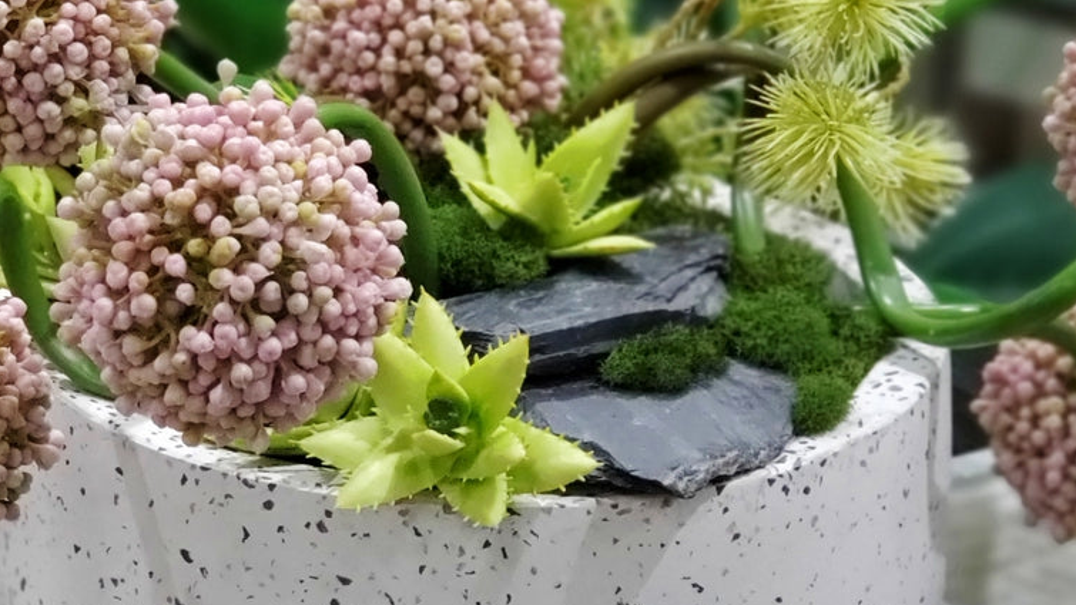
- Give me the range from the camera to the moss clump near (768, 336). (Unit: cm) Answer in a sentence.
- The camera's distance to the moss clump near (768, 336) comes out to 77.5 cm.
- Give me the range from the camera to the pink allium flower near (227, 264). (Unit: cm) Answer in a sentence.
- The camera's distance to the pink allium flower near (227, 264) comes out to 65.2 cm.
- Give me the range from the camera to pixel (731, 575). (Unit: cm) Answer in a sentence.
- The camera's distance to pixel (731, 575) comes out to 72.7 cm.
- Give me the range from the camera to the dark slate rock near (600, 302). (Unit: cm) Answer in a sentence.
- The camera's distance to the dark slate rock near (600, 302) comes out to 77.0 cm.
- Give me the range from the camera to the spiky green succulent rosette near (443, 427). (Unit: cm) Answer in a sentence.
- The camera's distance to the spiky green succulent rosette near (443, 427) comes out to 71.0 cm.
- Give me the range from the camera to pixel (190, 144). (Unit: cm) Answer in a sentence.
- The camera's distance to pixel (190, 144) comes out to 66.0 cm.
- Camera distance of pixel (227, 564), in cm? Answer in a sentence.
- Seen from the camera, pixel (227, 564) lies at a depth of 72.7 cm.
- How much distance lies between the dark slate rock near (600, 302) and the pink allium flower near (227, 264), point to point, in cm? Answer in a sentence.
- The distance of the dark slate rock near (600, 302) from the pink allium flower near (227, 264) is about 14.4 cm.
